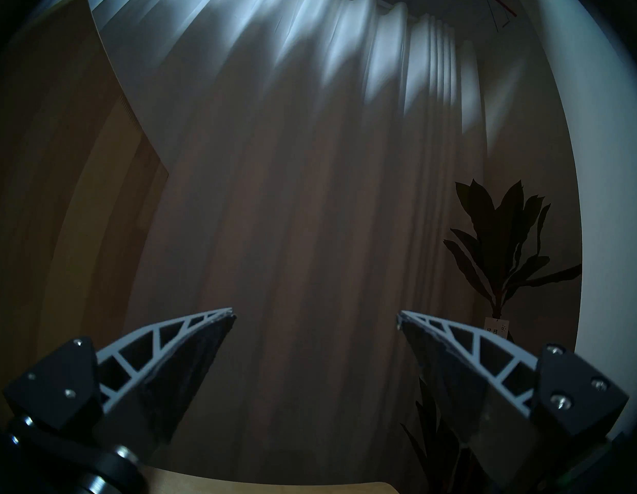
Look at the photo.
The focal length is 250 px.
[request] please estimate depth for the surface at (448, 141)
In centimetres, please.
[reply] 117.9cm
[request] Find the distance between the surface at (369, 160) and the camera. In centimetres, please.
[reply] 104.2cm
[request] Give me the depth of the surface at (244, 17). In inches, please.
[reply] 39.9in
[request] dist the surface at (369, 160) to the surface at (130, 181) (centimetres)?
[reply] 95.5cm
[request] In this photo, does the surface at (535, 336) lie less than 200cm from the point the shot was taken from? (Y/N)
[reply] Y
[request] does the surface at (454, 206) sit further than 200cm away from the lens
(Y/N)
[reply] N
